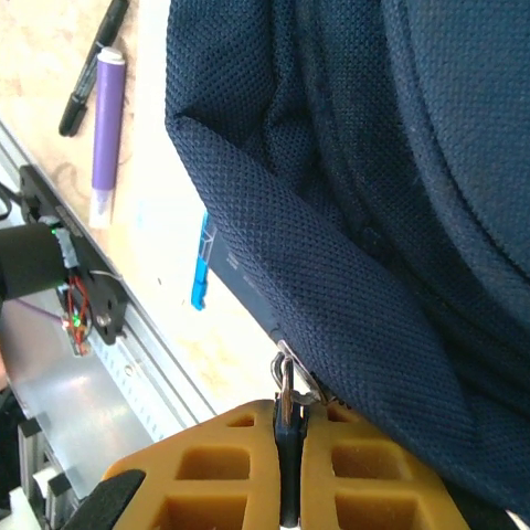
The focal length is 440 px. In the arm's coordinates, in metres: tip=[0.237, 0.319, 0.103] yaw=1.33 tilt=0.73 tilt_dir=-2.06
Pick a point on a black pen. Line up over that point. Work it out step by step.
Black pen: pixel (94, 61)
Spot straight below the gripper: (457, 299)
Error right in the picture: about -0.252 m
Error up in the picture: about 0.103 m
Picture right, in the arm's axes = (cos(yaw), sin(yaw)) = (cos(1.33), sin(1.33)) = (0.238, 0.971)
Picture up, in the arm's axes = (-sin(yaw), cos(yaw)) = (-0.971, 0.238)
Move = error right * picture right + error up * picture up = -0.252 * (0.238, 0.971) + 0.103 * (-0.971, 0.238) = (-0.160, -0.220) m
Target = tip + move = (0.237, 0.319) + (-0.160, -0.220) = (0.077, 0.099) m
Distance to move = sqrt((-0.160)^2 + (-0.220)^2) = 0.272 m
Lined up to begin with (within 0.02 m)? 0.272 >= 0.02, so no
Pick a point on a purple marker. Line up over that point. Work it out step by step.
Purple marker: pixel (107, 122)
Spot straight below the gripper: (457, 299)
Error right in the picture: about -0.239 m
Error up in the picture: about 0.064 m
Picture right, in the arm's axes = (cos(yaw), sin(yaw)) = (cos(1.33), sin(1.33)) = (0.238, 0.971)
Picture up, in the arm's axes = (-sin(yaw), cos(yaw)) = (-0.971, 0.238)
Move = error right * picture right + error up * picture up = -0.239 * (0.238, 0.971) + 0.064 * (-0.971, 0.238) = (-0.119, -0.217) m
Target = tip + move = (0.237, 0.319) + (-0.119, -0.217) = (0.118, 0.102) m
Distance to move = sqrt((-0.119)^2 + (-0.217)^2) = 0.247 m
Lined up to begin with (within 0.02 m)? 0.247 >= 0.02, so no
